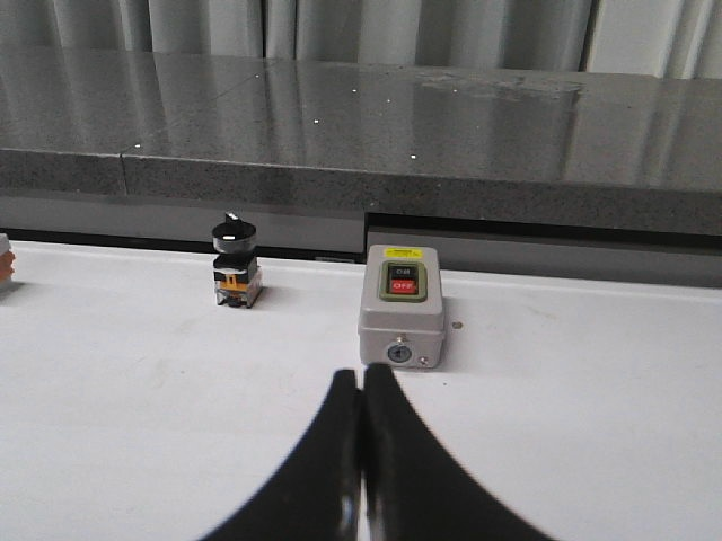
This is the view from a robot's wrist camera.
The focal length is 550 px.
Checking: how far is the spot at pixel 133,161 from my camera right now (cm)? The range from the camera to the spot at pixel 133,161 is 50.5 cm.
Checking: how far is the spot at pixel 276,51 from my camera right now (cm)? The range from the camera to the spot at pixel 276,51 is 102.5 cm.
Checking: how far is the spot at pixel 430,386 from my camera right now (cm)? The range from the camera to the spot at pixel 430,386 is 36.2 cm.
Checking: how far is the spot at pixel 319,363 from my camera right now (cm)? The range from the camera to the spot at pixel 319,363 is 38.2 cm.
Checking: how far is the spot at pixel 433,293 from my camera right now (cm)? The range from the camera to the spot at pixel 433,293 is 37.8 cm.
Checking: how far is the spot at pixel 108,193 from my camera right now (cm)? The range from the camera to the spot at pixel 108,193 is 52.4 cm.
